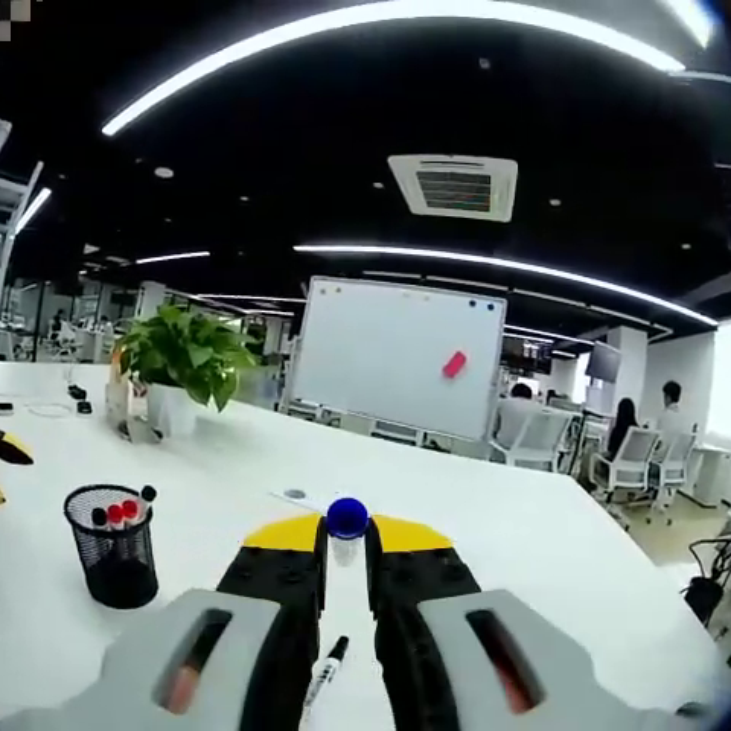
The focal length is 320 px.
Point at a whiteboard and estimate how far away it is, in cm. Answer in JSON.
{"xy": [379, 341], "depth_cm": 143.6}
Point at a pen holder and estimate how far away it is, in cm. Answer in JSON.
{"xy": [116, 556], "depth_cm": 19.3}
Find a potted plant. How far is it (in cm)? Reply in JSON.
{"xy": [180, 354], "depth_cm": 69.4}
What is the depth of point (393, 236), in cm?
388.2
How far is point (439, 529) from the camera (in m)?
0.496
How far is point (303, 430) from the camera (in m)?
1.090
